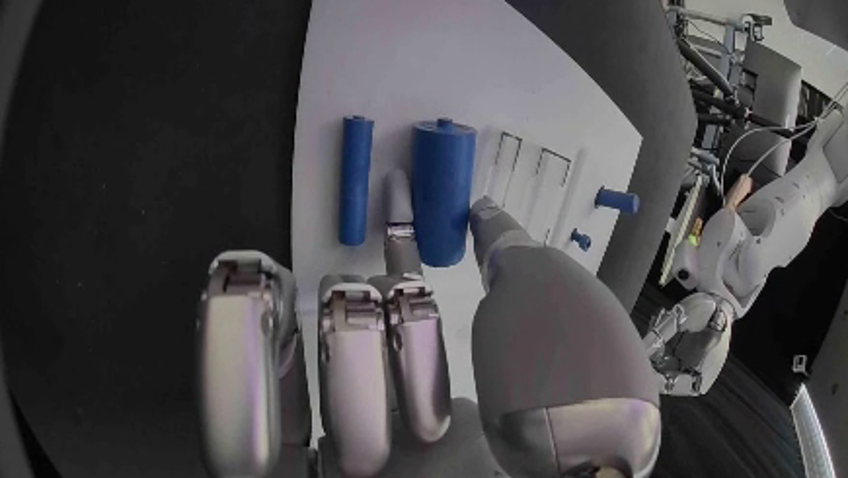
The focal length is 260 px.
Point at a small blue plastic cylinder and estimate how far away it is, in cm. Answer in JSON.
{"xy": [443, 151], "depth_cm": 11.7}
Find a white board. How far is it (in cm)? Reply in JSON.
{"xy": [398, 36], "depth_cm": 11.1}
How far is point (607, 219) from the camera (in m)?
0.303
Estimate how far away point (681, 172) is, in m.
0.503
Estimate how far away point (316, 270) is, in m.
0.133
